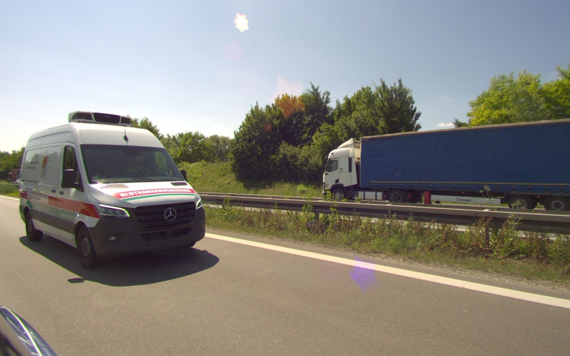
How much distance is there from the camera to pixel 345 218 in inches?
328

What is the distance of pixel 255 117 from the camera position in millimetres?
44279

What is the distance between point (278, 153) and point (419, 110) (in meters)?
17.1

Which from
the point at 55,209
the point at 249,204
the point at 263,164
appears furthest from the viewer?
the point at 263,164

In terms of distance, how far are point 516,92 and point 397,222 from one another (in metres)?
26.1

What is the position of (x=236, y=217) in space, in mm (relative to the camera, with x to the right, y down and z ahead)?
(-1501, 1173, 10166)

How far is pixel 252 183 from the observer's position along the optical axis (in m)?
42.6

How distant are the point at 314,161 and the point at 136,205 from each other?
29068 millimetres

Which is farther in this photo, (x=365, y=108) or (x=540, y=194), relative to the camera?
(x=365, y=108)

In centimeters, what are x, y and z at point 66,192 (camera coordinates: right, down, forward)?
(-476, 31, 714)

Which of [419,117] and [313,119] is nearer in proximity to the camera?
[419,117]

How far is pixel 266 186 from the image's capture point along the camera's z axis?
40.0 metres

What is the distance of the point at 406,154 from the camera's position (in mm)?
17926

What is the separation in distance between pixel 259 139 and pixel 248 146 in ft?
6.03

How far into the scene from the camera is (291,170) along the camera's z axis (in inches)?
1542

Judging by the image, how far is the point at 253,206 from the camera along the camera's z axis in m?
9.87

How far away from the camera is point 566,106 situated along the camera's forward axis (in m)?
26.6

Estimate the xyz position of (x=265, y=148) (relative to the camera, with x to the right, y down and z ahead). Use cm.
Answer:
(-246, -364, 4158)

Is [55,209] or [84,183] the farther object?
[84,183]

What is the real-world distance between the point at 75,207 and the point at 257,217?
478cm

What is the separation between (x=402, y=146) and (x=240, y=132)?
3117 centimetres

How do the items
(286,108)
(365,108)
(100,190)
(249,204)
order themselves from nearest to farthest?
(100,190) < (249,204) < (365,108) < (286,108)

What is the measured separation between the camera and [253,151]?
41.8m
